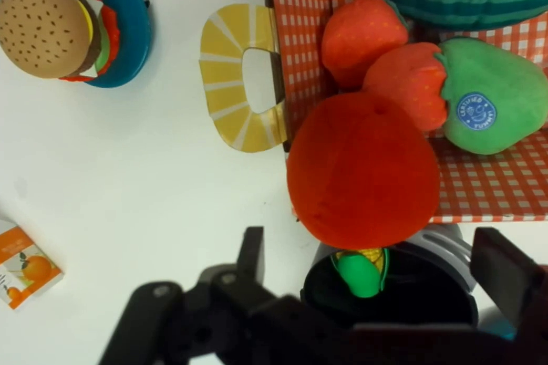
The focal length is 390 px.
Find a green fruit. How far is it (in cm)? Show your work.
Location: (497, 97)
Edges: (489, 43), (502, 151)
Size in the image = √((502 - 489)² + (151 - 43)²) = 109 px
Real size ≈ 6.7 cm
Depth = focal length · real size / size in the image = 390 · 6.7 / 109 = 24.0 cm
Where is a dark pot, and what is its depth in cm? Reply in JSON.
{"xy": [410, 294], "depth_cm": 31.1}
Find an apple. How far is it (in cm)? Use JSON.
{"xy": [363, 173], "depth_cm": 17.0}
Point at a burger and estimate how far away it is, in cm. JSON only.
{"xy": [42, 37], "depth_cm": 26.5}
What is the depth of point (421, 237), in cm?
23.1
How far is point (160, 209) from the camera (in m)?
0.37
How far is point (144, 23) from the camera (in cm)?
30.6
